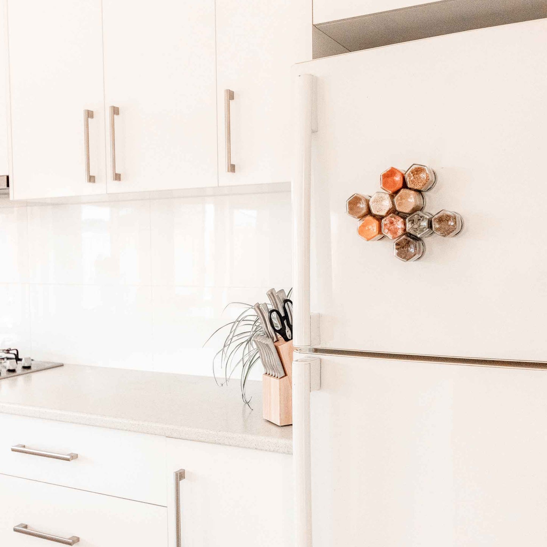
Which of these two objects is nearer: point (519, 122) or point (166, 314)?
point (519, 122)

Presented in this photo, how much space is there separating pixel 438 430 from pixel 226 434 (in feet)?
1.79

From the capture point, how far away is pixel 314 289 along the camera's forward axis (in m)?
1.12

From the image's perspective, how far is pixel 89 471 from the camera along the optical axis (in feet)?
5.08

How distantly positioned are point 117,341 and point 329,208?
53.1 inches

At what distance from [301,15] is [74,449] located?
1.31 metres

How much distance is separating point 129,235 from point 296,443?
127 cm

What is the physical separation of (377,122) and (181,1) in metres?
0.90

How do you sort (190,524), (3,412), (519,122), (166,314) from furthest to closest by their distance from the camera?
(166,314), (3,412), (190,524), (519,122)

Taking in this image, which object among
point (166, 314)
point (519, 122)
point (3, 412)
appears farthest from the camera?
point (166, 314)

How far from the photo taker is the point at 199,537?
142 cm

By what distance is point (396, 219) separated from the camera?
101 cm

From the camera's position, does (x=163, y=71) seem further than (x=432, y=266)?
Yes

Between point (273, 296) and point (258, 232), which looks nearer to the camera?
point (273, 296)

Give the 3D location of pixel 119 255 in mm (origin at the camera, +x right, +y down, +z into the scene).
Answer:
(-583, -69, 2162)

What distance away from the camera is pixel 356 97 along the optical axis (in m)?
1.07

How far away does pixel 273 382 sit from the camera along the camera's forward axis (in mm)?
1434

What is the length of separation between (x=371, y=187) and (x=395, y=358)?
0.32 m

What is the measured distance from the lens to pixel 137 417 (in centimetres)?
150

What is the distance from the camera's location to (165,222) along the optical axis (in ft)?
6.78

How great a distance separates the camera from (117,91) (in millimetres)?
1761

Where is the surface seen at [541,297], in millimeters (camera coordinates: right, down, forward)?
(441, 40, 941)

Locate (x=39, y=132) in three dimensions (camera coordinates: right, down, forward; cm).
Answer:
(-78, -47, 191)
